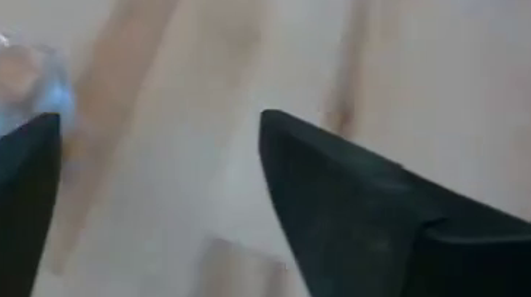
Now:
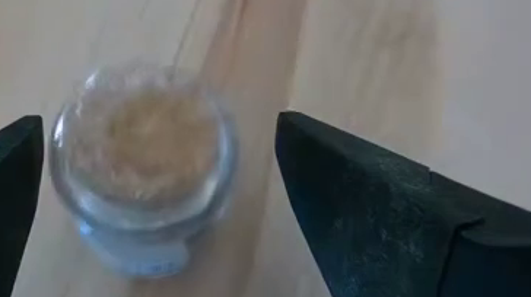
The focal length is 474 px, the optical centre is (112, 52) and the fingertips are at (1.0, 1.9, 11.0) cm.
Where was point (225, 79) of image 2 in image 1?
[102, 60]
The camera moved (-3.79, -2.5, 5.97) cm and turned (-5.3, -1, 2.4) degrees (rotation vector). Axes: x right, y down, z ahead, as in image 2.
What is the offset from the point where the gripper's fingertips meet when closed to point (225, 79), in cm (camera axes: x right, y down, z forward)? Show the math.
Same point in image 1: (102, 60)
Lens distortion: small
With the camera's turn undone = (102, 60) rotated by (5.3, 1, -2.4) degrees = (110, 16)
Shift in x = 110 − 225 = -115 px
Pixels from centre = 110 − 112 = -2 px
Depth = (focal length × move right − pixels from centre × move ahead) ÷ shift = (474 × (-3.79) − (-2) × 5.97) ÷ (-115) = (-1796.46 − (-11.94)) ÷ (-115) = -1784.52 ÷ (-115) = 15.5 cm
Right of the camera = (x − centre x) × depth ÷ focal length = (225 − 112) × 15.5 ÷ 474 = 3.7 cm
Down from the camera = (y − centre y) × depth ÷ focal length = (79 − 52) × 15.5 ÷ 474 = 0.9 cm
Offset = (right, down, depth) − fingertips = (3.7, 0.9, 15.5) − (1.0, 1.9, 11.0) = (2.7, -1.0, 4.5) cm
If I closed now, would that point be between the fingertips? no
